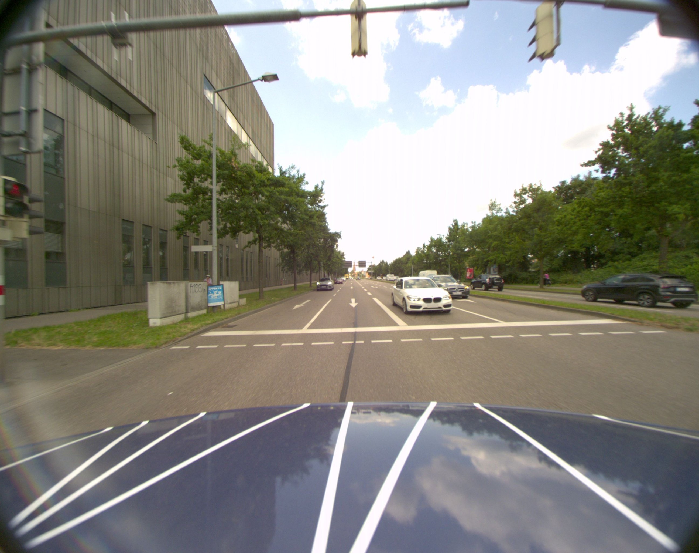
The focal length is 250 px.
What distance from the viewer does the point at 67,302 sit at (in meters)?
10.9

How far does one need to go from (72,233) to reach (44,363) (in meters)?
9.49

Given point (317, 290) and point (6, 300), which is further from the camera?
point (317, 290)

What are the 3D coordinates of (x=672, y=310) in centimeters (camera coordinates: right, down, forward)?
(1346, 130, 1026)

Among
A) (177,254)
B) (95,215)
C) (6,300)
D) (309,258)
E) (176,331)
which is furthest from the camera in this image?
(309,258)

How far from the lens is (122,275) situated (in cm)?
1354

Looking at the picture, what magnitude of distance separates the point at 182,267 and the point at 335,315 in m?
14.5

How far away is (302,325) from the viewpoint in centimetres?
852

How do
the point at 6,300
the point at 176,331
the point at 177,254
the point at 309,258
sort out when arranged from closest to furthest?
the point at 176,331
the point at 6,300
the point at 177,254
the point at 309,258

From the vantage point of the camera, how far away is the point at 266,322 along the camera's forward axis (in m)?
9.35

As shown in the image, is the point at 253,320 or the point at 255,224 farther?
the point at 255,224

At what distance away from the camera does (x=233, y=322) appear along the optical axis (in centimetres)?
913

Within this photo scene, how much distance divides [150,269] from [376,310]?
1451cm

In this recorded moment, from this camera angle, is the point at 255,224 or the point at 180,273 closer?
the point at 255,224

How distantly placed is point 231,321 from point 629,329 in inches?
478

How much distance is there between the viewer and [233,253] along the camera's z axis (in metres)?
26.4

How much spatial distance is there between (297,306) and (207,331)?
694cm

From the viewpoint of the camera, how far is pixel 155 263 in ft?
52.1

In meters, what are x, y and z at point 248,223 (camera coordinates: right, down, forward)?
(-5.94, -3.25, 14.26)

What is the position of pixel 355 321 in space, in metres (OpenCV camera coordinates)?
(0.16, 1.56, 9.03)

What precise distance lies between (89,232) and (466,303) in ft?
62.4

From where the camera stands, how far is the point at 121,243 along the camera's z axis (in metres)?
13.5

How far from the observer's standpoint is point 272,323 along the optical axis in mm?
9082
